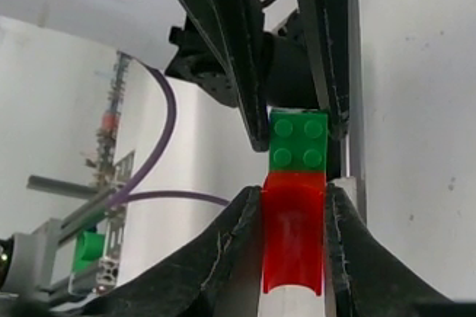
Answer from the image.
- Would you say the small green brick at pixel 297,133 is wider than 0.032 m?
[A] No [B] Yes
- A
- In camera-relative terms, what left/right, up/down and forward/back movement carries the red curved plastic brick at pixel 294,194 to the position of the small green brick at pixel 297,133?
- Right by 0.000 m / up by 0.015 m / forward by 0.008 m
